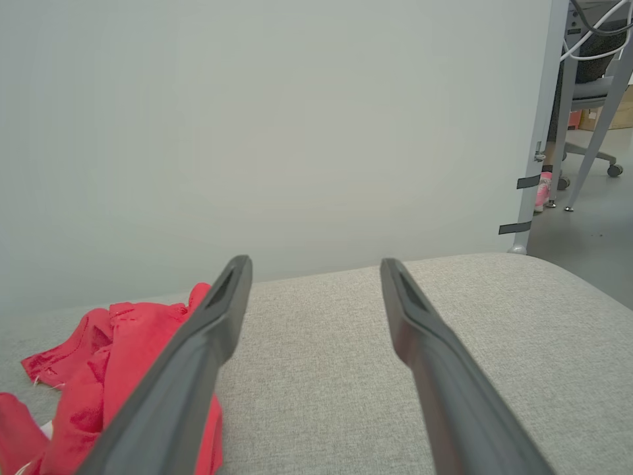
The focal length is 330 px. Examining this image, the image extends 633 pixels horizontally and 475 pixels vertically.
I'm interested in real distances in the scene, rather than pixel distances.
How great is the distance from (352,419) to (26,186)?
687mm

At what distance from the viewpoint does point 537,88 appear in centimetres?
54.1

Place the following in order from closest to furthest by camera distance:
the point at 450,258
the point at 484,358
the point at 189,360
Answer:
the point at 189,360 → the point at 484,358 → the point at 450,258

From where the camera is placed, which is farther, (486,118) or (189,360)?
(486,118)

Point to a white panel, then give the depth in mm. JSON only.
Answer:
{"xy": [213, 132], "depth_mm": 541}

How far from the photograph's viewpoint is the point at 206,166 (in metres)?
0.56

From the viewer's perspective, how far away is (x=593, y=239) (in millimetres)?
1229

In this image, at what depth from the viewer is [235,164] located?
56.7cm

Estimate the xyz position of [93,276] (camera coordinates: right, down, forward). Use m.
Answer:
(-0.462, 0.082, 0.648)

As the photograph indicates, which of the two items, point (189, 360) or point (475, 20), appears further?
point (475, 20)

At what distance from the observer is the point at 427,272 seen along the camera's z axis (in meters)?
0.41

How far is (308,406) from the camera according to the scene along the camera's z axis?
239 millimetres

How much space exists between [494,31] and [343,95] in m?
0.25

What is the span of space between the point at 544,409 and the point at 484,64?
50.8 cm

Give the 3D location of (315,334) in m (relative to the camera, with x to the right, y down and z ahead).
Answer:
(-0.001, 0.094, 0.312)

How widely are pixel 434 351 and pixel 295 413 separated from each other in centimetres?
19.5

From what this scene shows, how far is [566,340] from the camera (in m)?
0.28

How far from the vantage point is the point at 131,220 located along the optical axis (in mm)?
601
